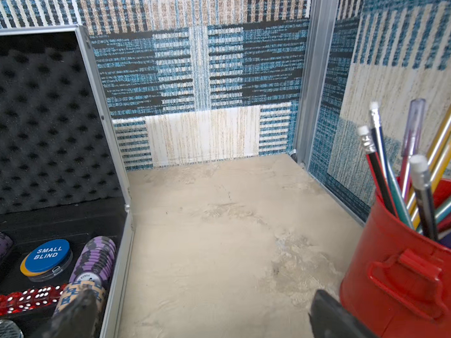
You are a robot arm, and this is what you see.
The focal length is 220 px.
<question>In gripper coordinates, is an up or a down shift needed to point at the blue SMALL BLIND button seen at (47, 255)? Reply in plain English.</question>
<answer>For pointing at the blue SMALL BLIND button seen at (47, 255), the required vertical shift in the end effector's frame is down.</answer>
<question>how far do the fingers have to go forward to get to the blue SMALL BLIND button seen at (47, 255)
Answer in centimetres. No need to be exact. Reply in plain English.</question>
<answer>The approach depth from the fingertips to the blue SMALL BLIND button seen at (47, 255) is about 14 cm.</answer>
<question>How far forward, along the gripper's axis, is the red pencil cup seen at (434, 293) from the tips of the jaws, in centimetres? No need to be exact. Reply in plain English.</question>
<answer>In the pointing direction, the distance still to close between the jaws and the red pencil cup seen at (434, 293) is 3 cm.</answer>
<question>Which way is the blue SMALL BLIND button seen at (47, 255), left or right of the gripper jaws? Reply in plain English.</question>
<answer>To center on the blue SMALL BLIND button seen at (47, 255), the arm must translate left.</answer>
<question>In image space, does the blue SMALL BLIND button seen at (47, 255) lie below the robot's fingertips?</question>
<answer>No.</answer>
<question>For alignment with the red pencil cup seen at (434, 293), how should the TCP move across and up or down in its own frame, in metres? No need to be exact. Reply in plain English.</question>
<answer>To center the red pencil cup seen at (434, 293) on the tool axis, the gripper moves 0.14 m to the right and 0.03 m down.</answer>
